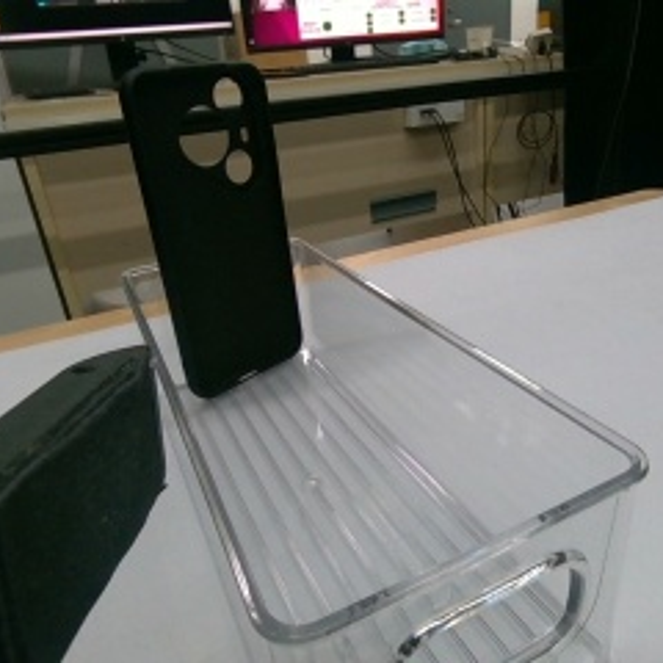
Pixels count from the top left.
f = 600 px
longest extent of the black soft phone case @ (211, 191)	16.3 cm
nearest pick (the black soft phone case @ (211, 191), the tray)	the tray
